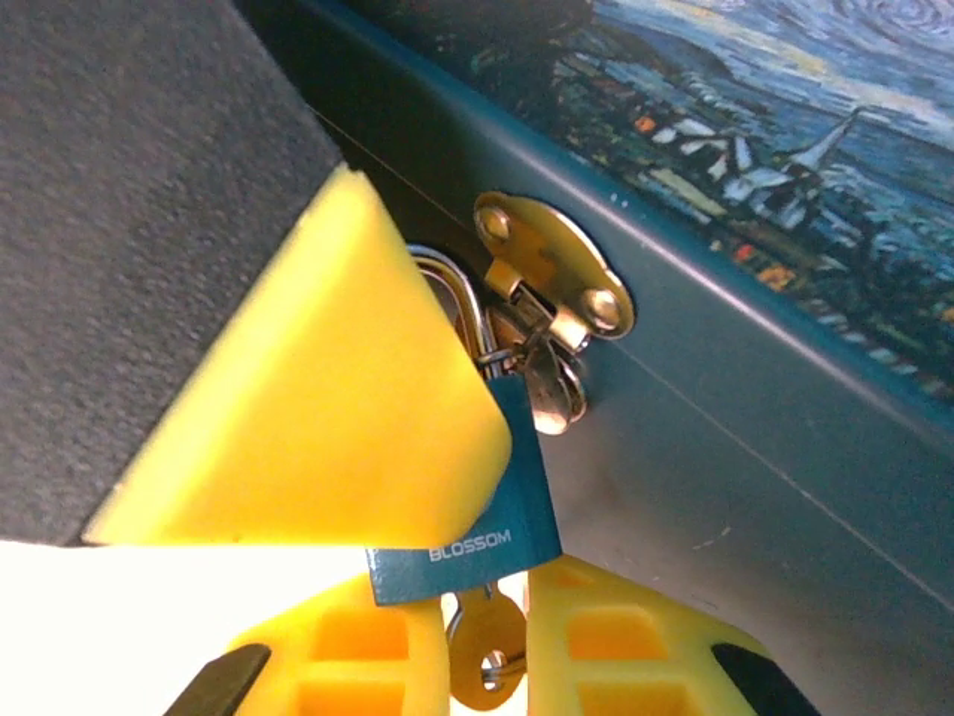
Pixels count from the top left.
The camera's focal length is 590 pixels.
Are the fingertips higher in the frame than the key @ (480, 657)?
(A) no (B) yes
B
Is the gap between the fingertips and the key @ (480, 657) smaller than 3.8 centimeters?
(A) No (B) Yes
B
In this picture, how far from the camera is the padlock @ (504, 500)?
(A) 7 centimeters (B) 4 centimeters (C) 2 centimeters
A
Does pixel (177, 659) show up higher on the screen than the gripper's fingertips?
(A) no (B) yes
A
